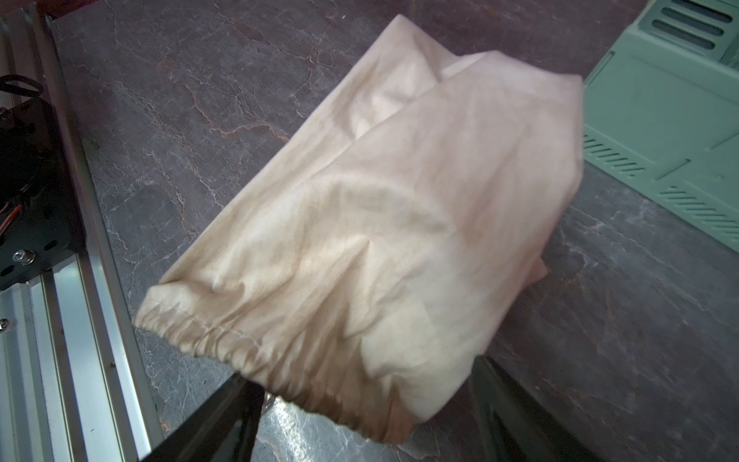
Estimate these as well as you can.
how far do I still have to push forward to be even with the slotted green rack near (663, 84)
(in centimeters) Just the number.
12.0

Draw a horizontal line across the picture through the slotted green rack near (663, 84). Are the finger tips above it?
no

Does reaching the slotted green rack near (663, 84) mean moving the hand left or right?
right

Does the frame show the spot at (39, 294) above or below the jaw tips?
above

